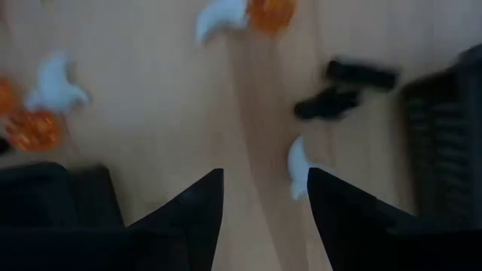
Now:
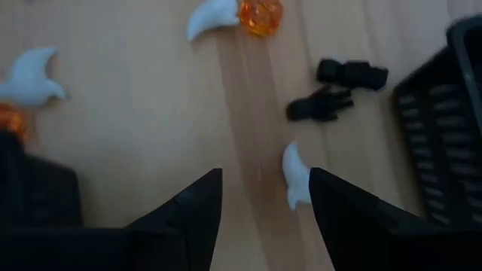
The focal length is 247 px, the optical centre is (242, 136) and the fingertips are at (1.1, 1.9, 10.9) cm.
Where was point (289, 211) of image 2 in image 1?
[293, 202]
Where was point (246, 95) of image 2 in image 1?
[255, 94]
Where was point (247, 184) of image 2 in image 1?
[255, 177]
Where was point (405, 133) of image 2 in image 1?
[409, 134]
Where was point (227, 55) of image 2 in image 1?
[236, 53]
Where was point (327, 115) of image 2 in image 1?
[333, 115]
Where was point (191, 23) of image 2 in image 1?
[199, 23]
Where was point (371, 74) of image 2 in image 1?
[379, 78]
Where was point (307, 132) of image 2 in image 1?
[314, 128]
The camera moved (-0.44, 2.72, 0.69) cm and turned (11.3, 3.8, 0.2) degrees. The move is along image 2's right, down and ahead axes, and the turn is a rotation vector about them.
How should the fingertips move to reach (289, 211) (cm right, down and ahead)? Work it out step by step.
In image 1: (293, 202)
Lens distortion: small
With the camera's turn undone = (293, 202) rotated by (-11.3, -3.8, -0.2) degrees = (280, 257)
Shift in y = 257 − 211 = 46 px
Pixels from centre = 257 − 136 = 121 px
Depth = (focal length × move down − pixels from centre × move ahead) ÷ shift = (247 × 2.72 − 121 × 0.69) ÷ 46 = (671.84 − 83.49) ÷ 46 = 588.35 ÷ 46 = 12.8 cm
Right of the camera = (x − centre x) × depth ÷ focal length = (289 − 242) × 12.8 ÷ 247 = 2.4 cm
Down from the camera = (y − centre y) × depth ÷ focal length = (211 − 136) × 12.8 ÷ 247 = 3.9 cm
Offset = (right, down, depth) − fingertips = (2.4, 3.9, 12.8) − (1.1, 1.9, 10.9) = (1.3, 2.0, 1.9) cm
If I closed now, would that point be between the fingertips? no
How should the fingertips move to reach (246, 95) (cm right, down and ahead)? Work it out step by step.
In image 1: (255, 94)
Lens distortion: small
With the camera's turn undone = (255, 94) rotated by (-11.3, -3.8, -0.2) degrees = (238, 143)
Shift in y = 143 − 95 = 48 px
Pixels from centre = 143 − 136 = 7 px
Depth = (focal length × move down − pixels from centre × move ahead) ÷ shift = (247 × 2.72 − 7 × 0.69) ÷ 48 = (671.84 − 4.83) ÷ 48 = 667.01 ÷ 48 = 13.9 cm
Right of the camera = (x − centre x) × depth ÷ focal length = (246 − 242) × 13.9 ÷ 247 = 0.2 cm
Down from the camera = (y − centre y) × depth ÷ focal length = (95 − 136) × 13.9 ÷ 247 = -2.3 cm
Offset = (right, down, depth) − fingertips = (0.2, -2.3, 13.9) − (1.1, 1.9, 10.9) = (-0.9, -4.2, 3.0) cm
If I closed now, would that point be between the fingertips? no
